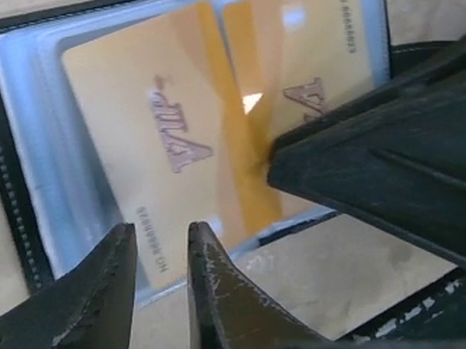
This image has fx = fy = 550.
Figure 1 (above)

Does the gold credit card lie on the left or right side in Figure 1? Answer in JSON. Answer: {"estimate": "left"}
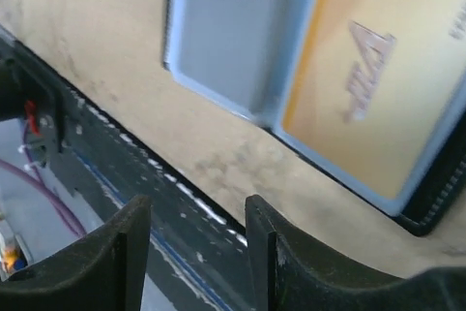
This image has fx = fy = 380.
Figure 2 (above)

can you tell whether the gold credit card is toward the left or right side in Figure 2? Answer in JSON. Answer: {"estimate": "right"}
